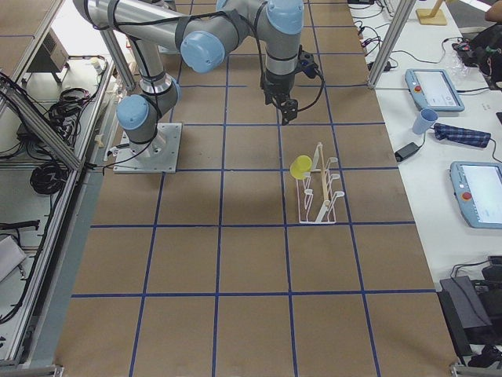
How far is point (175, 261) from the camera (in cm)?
100.2
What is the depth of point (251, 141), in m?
1.254
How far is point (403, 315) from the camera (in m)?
0.909
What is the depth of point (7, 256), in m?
1.621
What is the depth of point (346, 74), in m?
1.460
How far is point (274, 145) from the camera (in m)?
1.239
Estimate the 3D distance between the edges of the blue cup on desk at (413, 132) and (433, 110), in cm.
12.1
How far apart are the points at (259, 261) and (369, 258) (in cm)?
38.2
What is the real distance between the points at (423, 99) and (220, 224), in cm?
117.9
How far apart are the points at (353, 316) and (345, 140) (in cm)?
70.3
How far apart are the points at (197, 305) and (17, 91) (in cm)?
142.8
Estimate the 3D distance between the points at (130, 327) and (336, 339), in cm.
63.4
